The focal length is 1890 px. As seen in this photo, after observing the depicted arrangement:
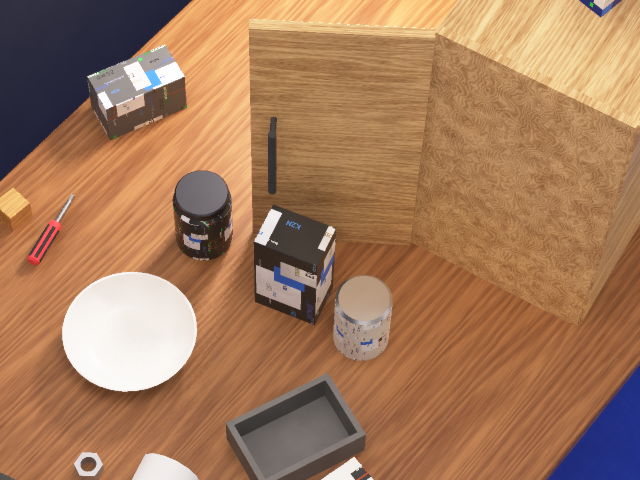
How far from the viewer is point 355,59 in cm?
222.7

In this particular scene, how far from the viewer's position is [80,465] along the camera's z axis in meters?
2.411

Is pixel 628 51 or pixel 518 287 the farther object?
pixel 518 287

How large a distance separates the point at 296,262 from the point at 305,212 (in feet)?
0.468

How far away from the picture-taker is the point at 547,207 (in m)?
2.350

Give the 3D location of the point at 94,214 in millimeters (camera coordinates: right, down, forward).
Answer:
(-311, -35, 2614)

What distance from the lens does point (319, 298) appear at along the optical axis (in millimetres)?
2493

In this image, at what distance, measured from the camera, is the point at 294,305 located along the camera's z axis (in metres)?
2.510

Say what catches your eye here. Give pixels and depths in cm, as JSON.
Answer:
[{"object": "bowl", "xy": [129, 331], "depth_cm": 252.0}, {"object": "box", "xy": [137, 92], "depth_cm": 262.3}]

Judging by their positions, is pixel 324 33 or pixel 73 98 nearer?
pixel 324 33

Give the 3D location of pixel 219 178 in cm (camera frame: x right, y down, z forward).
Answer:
(-13.3, -8.1, 250.7)

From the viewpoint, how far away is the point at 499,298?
8.402 ft

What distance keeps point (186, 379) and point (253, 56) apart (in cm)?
48.6

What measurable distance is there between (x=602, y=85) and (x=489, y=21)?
153 millimetres

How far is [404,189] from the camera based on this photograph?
2.472 meters

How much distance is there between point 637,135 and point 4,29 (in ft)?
3.669

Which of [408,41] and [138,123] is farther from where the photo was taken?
[138,123]

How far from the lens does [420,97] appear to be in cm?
228.8
